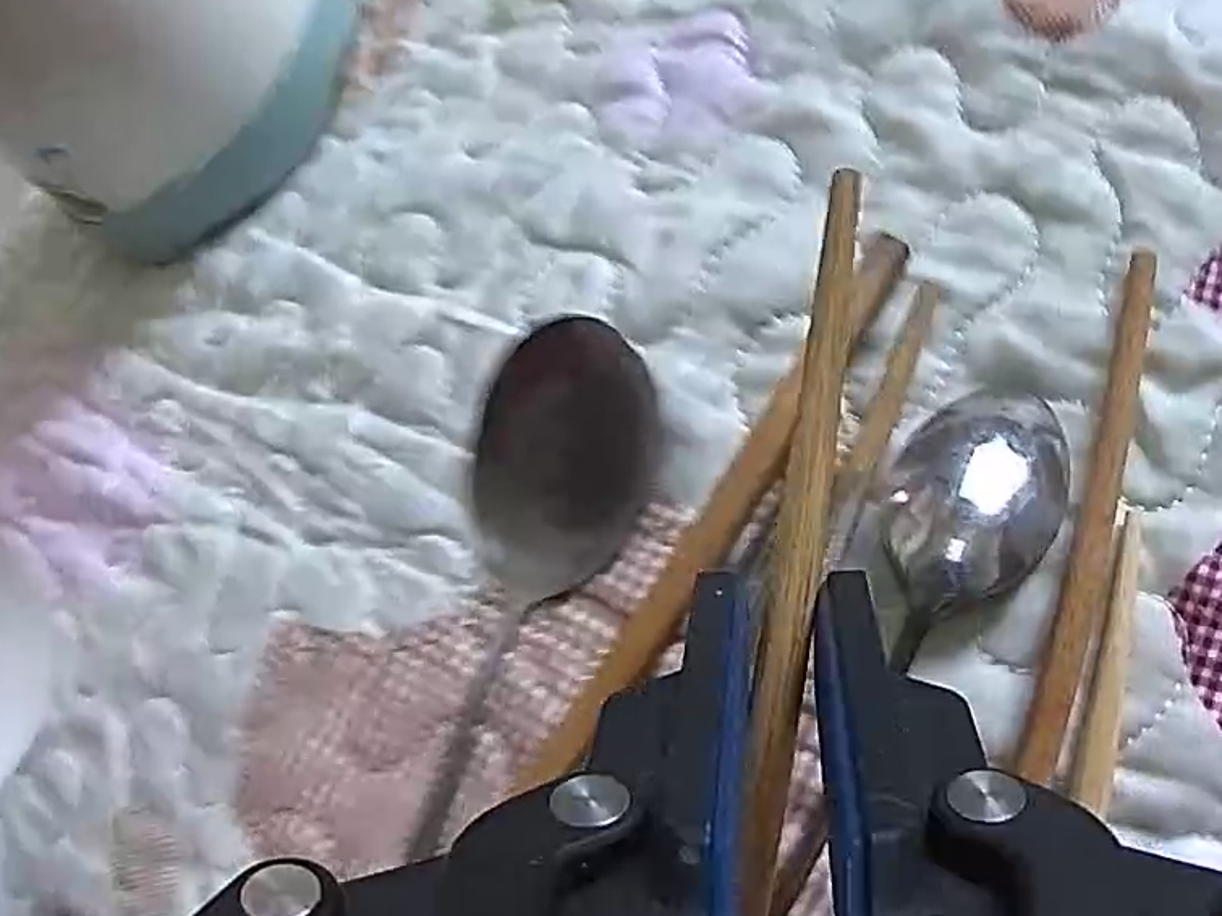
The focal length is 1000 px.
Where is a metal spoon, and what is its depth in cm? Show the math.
Position in the image: (978, 491)
Edge pixels: (881, 533), (1057, 533)
Span in pixels = 1057 − 881 = 176 px
Physical span ≈ 3.0 cm
Distance = focal length × physical span / span in pixels = 1000 × 3.0 / 176 = 17.0 cm
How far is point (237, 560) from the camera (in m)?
0.196
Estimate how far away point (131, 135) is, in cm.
20.6
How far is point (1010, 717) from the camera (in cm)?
14.9
